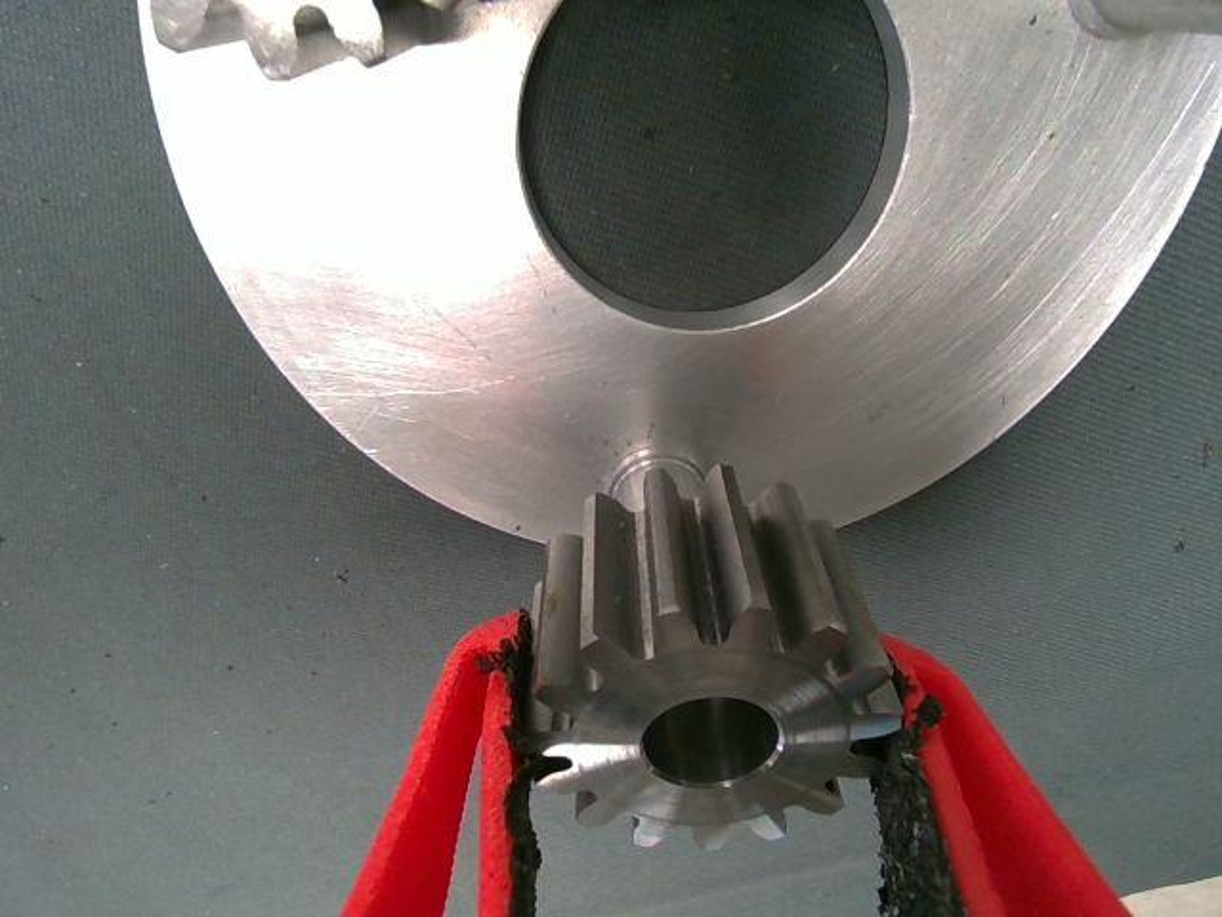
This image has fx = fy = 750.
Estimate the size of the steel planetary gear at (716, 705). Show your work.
True size ~ 4.4 cm
Opposite edges: (710, 473), (721, 843)
Apparent size = sqrt((721 - 710)**2 + (843 - 473)**2) = 370 px
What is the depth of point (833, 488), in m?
0.13
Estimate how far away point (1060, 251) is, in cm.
10.6
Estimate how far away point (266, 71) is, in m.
0.08
